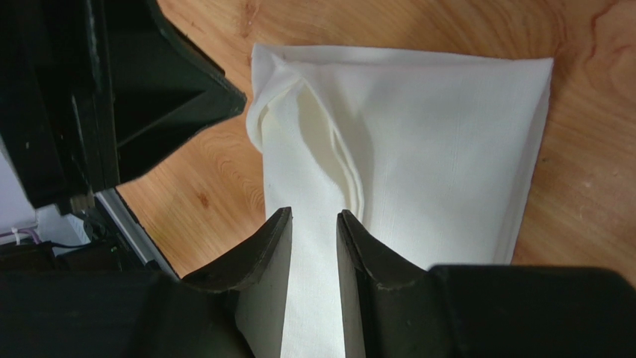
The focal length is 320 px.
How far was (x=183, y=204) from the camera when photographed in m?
0.334

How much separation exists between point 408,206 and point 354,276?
12.1 cm

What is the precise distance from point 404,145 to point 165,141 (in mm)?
125

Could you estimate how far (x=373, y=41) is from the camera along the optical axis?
0.187 metres

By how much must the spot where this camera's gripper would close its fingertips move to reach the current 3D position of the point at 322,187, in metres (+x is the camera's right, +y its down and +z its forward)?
(0.006, -0.011, 0.062)

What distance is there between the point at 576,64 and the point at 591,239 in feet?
0.256

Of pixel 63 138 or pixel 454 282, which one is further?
pixel 63 138

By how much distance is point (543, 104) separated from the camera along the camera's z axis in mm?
140

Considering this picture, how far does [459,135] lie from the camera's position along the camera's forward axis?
16.3cm

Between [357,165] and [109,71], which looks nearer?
[109,71]

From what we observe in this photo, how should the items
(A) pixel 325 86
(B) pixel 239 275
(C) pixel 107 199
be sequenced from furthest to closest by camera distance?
(C) pixel 107 199 > (A) pixel 325 86 > (B) pixel 239 275

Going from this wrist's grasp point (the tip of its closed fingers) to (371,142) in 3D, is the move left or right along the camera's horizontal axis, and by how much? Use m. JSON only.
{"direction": "right", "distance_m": 0.035}

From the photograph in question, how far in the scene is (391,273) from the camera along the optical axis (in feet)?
0.248

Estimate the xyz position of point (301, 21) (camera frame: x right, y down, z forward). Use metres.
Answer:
(-0.008, -0.103, 0.212)

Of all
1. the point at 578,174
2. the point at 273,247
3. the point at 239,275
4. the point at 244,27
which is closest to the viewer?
the point at 239,275

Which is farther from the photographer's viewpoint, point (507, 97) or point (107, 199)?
point (107, 199)

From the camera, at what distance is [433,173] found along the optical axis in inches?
7.06

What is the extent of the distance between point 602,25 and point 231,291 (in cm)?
17.2

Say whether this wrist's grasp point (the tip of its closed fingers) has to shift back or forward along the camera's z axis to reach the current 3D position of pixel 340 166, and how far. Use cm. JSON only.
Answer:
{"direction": "forward", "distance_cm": 4.6}

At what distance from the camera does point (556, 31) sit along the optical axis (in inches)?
5.45

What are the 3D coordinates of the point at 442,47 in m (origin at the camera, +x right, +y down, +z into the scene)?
(0.066, -0.067, 0.166)

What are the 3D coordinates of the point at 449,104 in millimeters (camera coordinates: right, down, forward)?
(68, -36, 162)

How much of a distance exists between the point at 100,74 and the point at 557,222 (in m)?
0.190

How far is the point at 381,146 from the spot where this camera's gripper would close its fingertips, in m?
0.068

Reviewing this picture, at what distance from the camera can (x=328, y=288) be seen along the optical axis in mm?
239

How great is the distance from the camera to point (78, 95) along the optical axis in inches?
3.40

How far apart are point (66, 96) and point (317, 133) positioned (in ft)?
0.406
